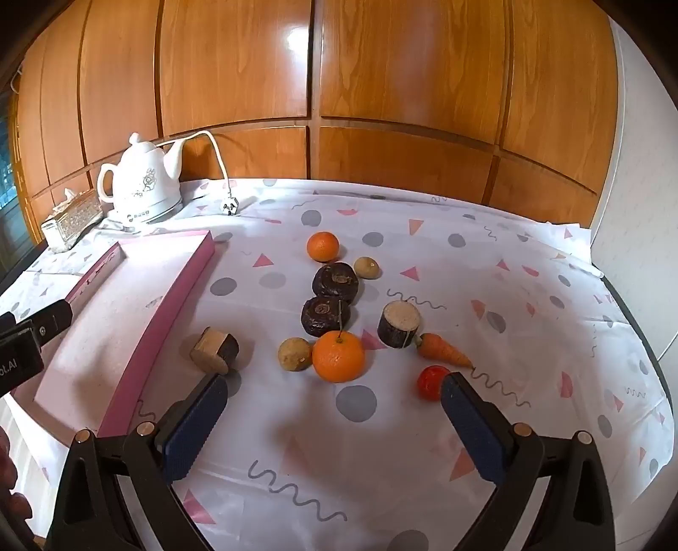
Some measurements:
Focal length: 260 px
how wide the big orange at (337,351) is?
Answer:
Somewhere near 1.5 inches.
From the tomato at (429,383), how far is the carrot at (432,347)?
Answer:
Around 1.6 inches.
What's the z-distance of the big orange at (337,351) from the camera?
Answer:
7.2 inches.
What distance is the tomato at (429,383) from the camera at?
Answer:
About 7.1 inches.
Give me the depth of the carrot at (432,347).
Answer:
8.3 inches, roughly.
